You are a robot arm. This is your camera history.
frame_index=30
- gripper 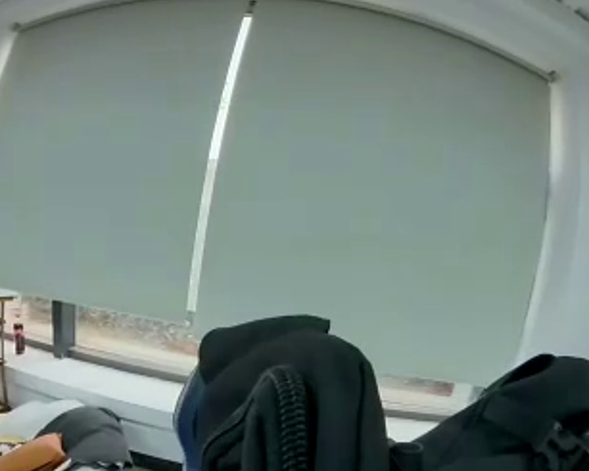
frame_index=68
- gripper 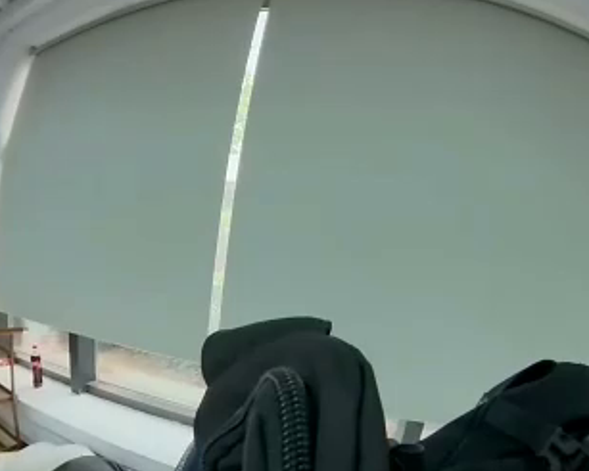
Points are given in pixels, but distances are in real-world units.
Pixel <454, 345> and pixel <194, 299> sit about 0.97 m from each other.
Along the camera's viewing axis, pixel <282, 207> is 1.07 m out.
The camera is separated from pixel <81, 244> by 1.20 m.
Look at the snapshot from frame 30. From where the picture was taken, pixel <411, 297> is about 1.29 m away.
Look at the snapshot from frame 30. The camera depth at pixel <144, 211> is 1.32 m.
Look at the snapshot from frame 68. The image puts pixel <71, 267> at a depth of 1.19 m.
